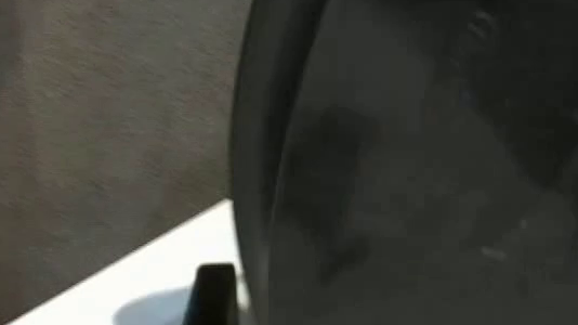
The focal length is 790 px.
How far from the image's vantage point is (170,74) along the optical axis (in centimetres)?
124.6

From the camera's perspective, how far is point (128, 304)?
49.2 centimetres

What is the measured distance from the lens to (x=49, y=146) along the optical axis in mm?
1410

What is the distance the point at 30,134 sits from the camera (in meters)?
1.421

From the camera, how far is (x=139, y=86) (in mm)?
1279

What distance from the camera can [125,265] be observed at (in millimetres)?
521

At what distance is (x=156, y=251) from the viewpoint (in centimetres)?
54.4

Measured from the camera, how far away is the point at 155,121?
4.217 feet

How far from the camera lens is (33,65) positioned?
1.370 meters
